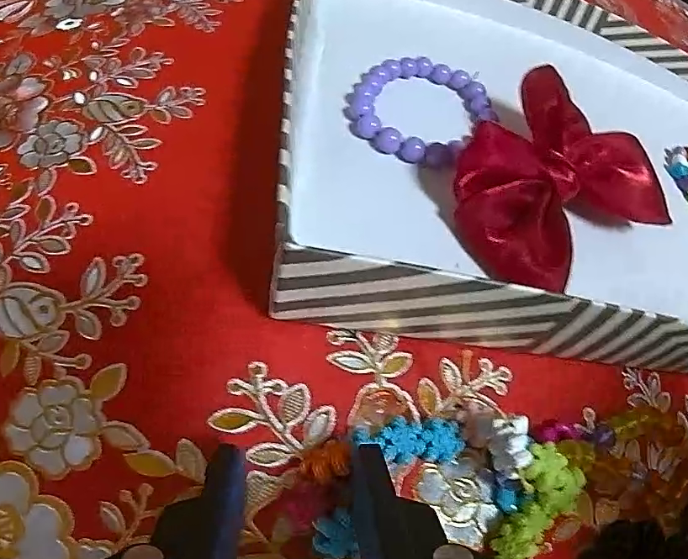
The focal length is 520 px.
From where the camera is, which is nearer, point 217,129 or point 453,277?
point 453,277

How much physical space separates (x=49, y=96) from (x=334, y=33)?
0.134m

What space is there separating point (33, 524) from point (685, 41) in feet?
2.023

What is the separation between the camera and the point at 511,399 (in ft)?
0.495

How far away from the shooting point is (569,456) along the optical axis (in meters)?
0.127

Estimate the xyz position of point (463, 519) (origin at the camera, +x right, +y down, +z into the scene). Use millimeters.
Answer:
(34, 64, 128)

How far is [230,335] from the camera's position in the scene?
0.467ft

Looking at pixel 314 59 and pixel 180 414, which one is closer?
pixel 180 414

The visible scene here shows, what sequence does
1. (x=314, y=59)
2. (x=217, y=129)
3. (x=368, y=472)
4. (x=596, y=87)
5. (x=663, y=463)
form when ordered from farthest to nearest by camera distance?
(x=596, y=87) > (x=314, y=59) > (x=217, y=129) > (x=663, y=463) > (x=368, y=472)

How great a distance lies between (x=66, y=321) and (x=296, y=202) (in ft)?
0.269

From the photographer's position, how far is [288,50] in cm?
15.7

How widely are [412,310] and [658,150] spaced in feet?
0.709

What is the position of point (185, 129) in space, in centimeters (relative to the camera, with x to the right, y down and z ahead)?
(-5.8, -5.8, 18.3)

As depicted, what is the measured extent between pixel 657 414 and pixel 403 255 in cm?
10.9

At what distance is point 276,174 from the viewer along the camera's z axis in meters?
0.178

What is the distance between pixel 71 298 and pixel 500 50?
245 mm

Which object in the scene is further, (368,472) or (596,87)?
(596,87)

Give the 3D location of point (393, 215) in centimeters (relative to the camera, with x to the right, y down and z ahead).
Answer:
(1.7, -2.2, 17.5)

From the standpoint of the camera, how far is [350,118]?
19.9 centimetres

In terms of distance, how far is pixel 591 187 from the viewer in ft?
0.601

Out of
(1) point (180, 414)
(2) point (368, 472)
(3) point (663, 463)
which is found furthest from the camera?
(3) point (663, 463)

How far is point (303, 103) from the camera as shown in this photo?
0.195 meters

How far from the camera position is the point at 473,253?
0.173m
